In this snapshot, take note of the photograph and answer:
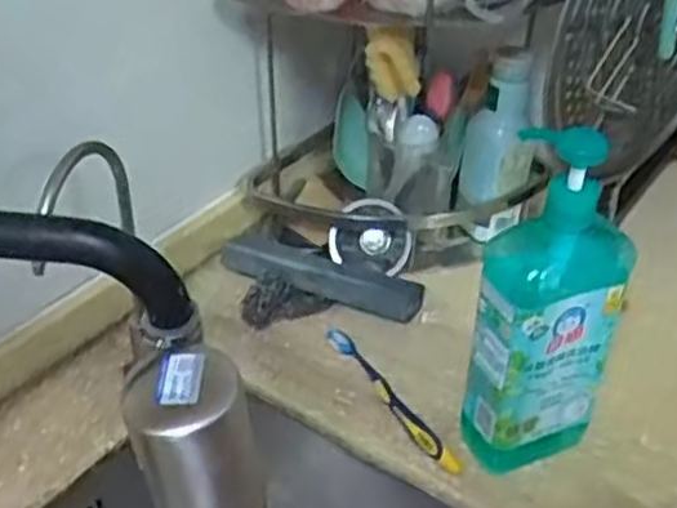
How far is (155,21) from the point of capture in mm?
863

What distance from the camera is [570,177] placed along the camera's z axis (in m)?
0.557

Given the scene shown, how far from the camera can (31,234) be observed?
415mm

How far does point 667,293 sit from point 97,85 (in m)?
0.639

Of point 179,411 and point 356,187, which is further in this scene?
point 356,187

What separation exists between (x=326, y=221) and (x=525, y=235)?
0.323m

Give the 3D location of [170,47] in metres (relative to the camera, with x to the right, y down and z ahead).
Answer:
(-0.170, -0.210, 0.885)

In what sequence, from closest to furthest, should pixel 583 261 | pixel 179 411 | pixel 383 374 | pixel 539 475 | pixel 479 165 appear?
pixel 179 411, pixel 583 261, pixel 539 475, pixel 383 374, pixel 479 165

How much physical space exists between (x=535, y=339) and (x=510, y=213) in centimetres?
33.0

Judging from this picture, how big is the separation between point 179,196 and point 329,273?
26.1 cm

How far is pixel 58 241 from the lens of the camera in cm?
41.7

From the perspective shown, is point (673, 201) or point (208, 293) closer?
point (208, 293)

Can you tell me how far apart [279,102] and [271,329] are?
9.55 inches

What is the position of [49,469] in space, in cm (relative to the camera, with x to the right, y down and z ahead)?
(-22.9, 17.1, 69.0)

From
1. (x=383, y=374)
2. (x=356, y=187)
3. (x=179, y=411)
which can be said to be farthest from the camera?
(x=356, y=187)

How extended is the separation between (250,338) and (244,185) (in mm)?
172

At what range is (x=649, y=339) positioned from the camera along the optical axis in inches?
32.07

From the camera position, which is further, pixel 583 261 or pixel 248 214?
pixel 248 214

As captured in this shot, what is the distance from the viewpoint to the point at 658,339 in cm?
81.8

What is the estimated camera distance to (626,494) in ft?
2.208

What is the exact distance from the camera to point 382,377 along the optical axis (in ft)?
2.551

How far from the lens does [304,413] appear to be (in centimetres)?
74.5

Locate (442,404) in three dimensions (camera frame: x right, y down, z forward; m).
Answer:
(0.091, 0.131, 0.755)
